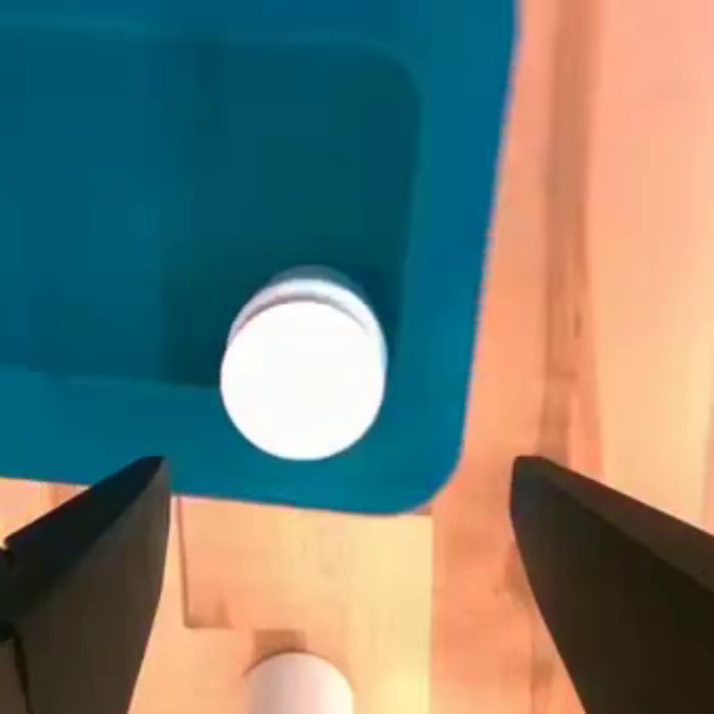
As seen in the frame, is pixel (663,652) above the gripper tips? No.
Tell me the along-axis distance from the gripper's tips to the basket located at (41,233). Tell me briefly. I'd say 124 millimetres.
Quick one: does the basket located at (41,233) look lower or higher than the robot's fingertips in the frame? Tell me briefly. In the frame, the basket located at (41,233) appears higher than the robot's fingertips.
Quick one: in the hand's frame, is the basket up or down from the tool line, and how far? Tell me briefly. Offset is 22 millimetres up.
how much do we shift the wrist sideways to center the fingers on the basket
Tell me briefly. 90 millimetres left, roughly.
